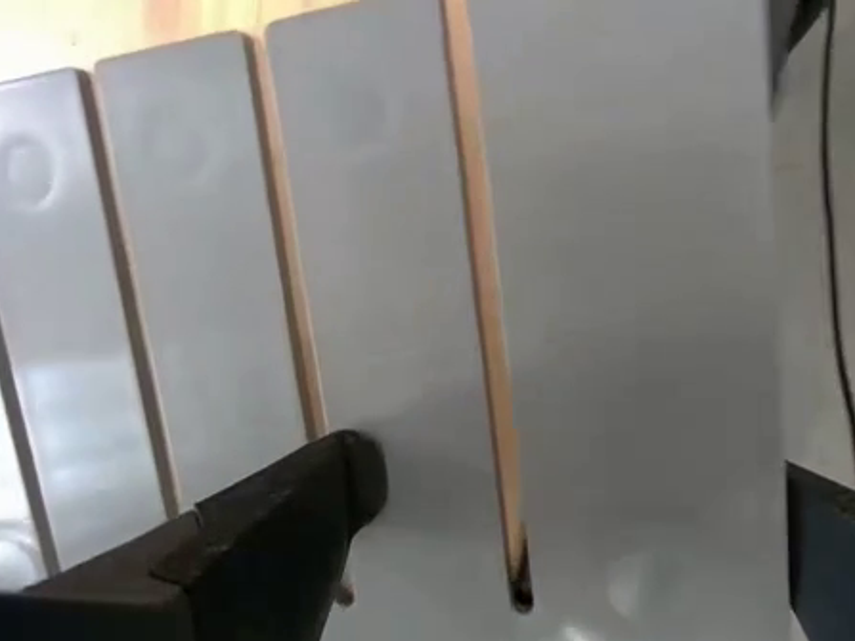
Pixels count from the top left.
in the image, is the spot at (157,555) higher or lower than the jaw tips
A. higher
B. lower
B
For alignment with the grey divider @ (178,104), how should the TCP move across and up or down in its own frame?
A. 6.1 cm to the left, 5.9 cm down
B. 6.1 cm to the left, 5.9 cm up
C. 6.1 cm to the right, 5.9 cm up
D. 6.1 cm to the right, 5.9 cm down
B
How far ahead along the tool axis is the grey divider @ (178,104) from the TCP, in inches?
0.5 in.
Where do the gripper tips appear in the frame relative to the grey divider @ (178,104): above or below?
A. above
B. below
B
